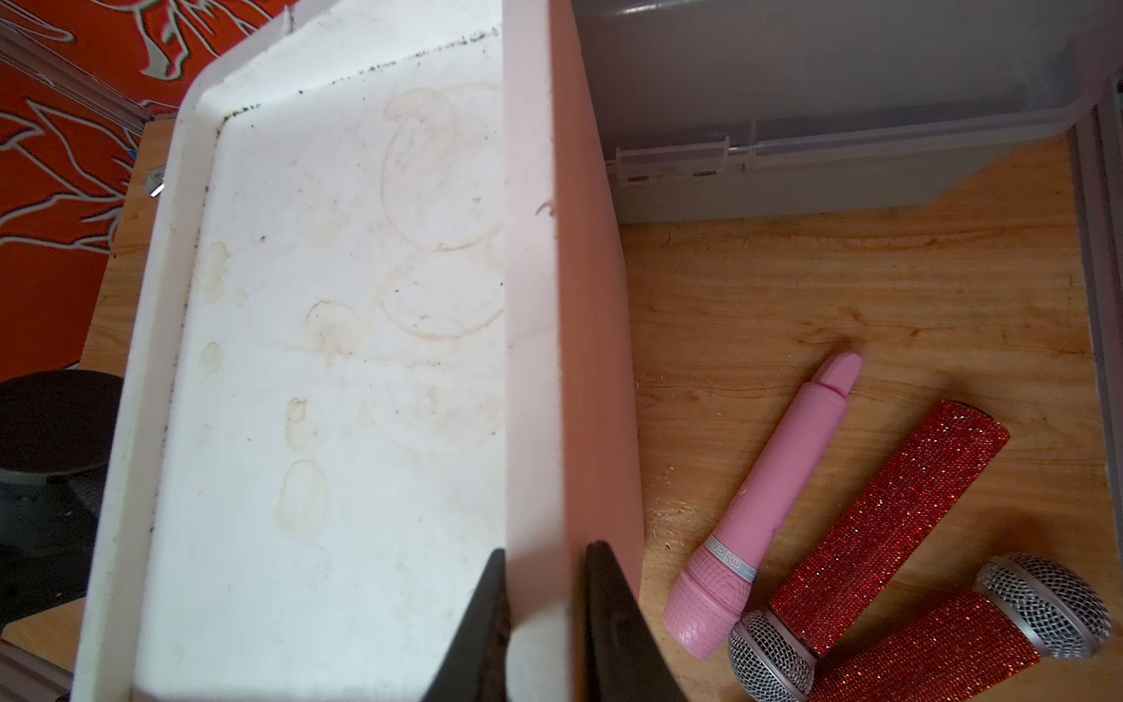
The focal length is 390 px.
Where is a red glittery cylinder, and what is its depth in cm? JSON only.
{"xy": [832, 586], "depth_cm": 26.2}
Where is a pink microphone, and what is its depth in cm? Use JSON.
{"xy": [708, 601], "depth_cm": 27.6}
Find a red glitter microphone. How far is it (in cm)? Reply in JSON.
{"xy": [1019, 605], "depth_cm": 23.4}
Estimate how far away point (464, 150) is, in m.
0.140
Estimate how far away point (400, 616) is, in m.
0.119
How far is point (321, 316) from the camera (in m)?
0.146
